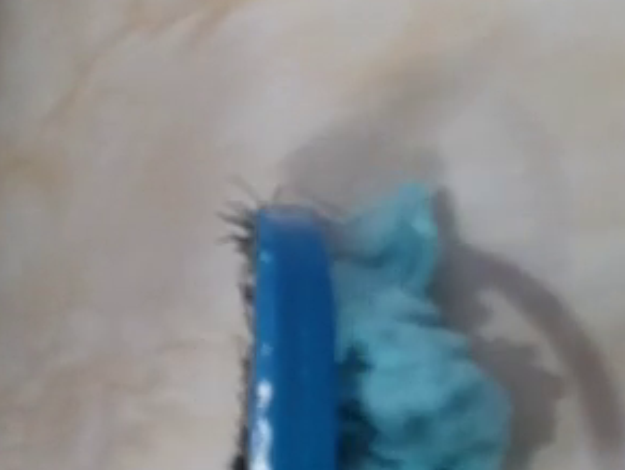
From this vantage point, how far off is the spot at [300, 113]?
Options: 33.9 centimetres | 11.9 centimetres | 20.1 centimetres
20.1 centimetres

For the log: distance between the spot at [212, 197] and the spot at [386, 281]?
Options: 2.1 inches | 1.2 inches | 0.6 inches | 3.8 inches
2.1 inches

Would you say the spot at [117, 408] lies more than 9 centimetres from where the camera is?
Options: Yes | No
Yes

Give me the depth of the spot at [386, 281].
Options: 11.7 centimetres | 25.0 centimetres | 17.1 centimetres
17.1 centimetres

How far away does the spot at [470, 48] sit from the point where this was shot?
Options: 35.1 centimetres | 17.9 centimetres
17.9 centimetres

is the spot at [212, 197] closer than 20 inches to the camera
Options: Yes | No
Yes

